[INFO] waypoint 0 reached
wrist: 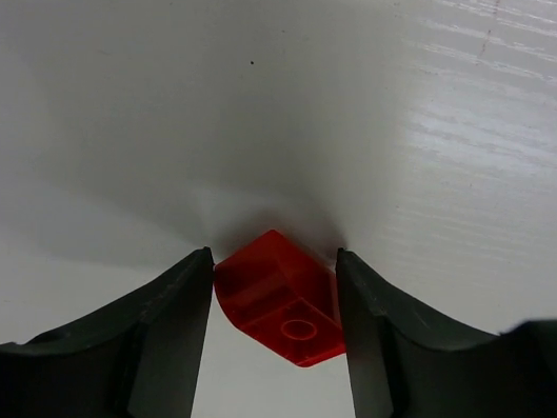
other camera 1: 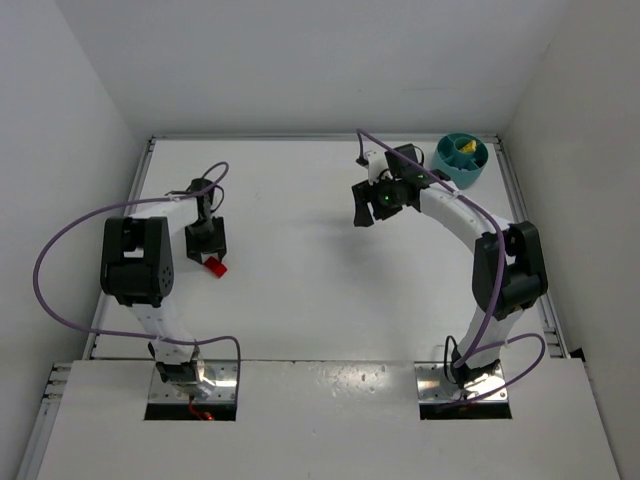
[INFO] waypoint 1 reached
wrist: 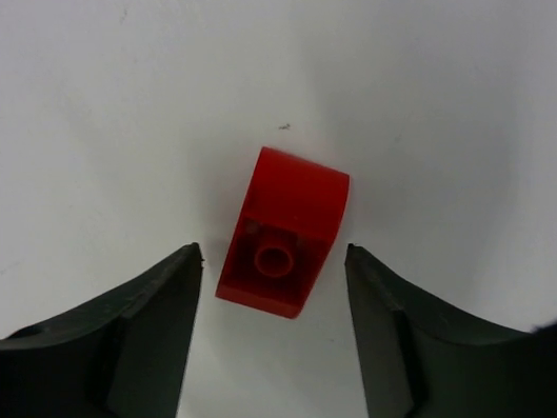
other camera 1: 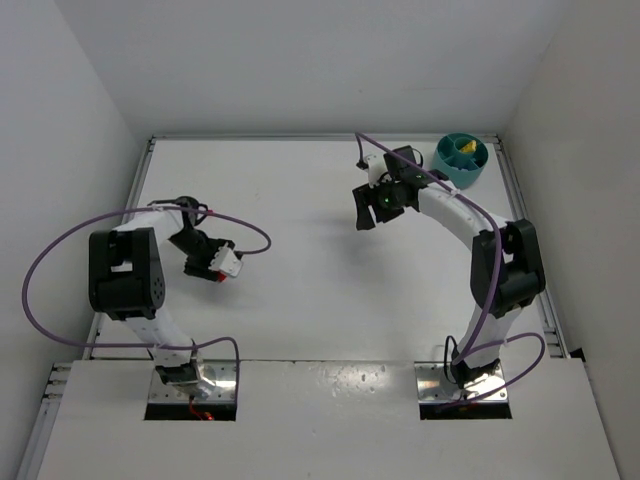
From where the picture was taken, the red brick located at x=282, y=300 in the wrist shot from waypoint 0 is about 0.130 meters away.
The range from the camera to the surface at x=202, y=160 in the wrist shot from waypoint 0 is 0.130 meters.
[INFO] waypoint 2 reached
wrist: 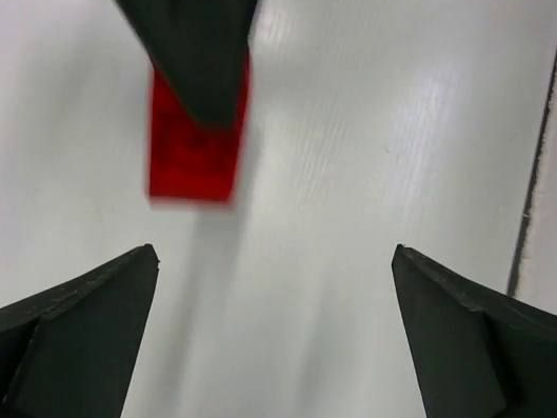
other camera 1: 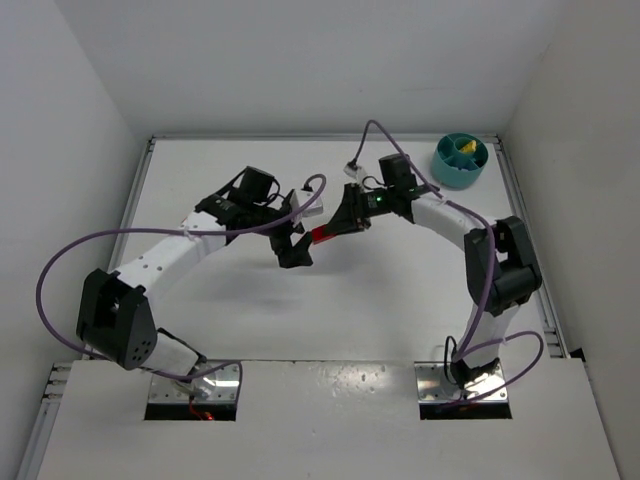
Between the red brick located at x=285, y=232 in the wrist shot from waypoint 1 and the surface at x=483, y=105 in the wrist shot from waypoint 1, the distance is 0.076 meters.
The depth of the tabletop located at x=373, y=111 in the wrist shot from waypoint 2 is 0.323 meters.
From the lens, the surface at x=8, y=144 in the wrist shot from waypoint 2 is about 0.297 meters away.
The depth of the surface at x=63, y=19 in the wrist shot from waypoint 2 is 0.303 meters.
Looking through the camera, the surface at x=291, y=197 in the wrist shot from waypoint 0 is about 0.136 meters away.
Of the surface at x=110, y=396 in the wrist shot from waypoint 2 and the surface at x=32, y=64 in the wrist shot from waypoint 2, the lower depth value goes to the surface at x=110, y=396 in the wrist shot from waypoint 2.
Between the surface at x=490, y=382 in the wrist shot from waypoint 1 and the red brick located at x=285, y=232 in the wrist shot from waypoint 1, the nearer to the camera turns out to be the surface at x=490, y=382 in the wrist shot from waypoint 1.
